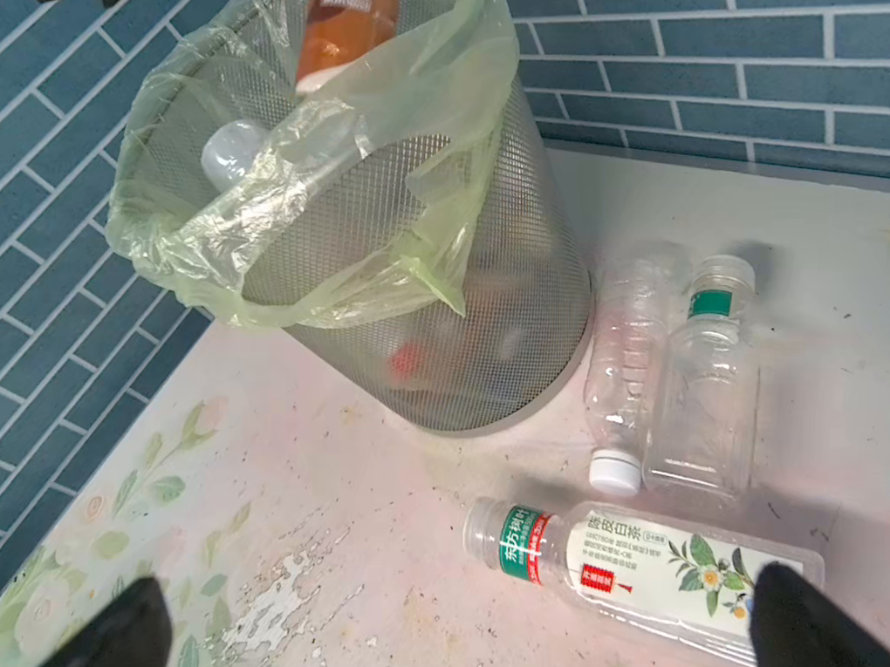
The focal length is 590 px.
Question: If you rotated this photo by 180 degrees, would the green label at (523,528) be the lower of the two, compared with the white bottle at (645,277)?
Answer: no

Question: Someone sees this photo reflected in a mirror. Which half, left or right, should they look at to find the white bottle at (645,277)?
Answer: left

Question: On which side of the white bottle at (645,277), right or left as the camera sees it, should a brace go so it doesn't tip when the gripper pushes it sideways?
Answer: right

